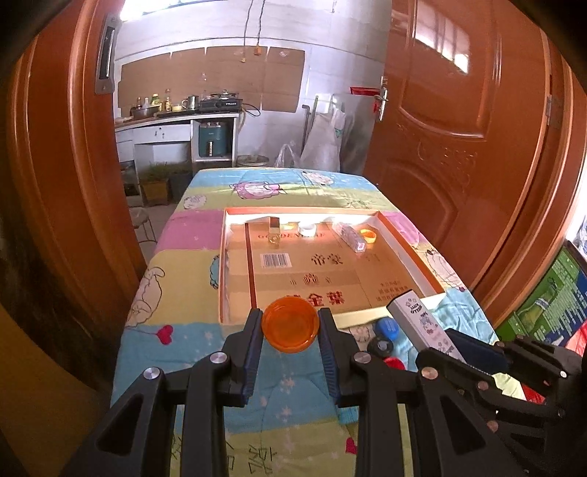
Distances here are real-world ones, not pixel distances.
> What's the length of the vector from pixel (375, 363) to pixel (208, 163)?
183 cm
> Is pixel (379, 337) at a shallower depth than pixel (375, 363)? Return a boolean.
false
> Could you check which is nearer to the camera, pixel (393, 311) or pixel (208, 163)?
pixel (393, 311)
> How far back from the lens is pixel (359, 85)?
168 cm
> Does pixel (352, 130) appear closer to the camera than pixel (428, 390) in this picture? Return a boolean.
false
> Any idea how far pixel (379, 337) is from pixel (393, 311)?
11 cm
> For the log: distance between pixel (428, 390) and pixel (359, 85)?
246 cm
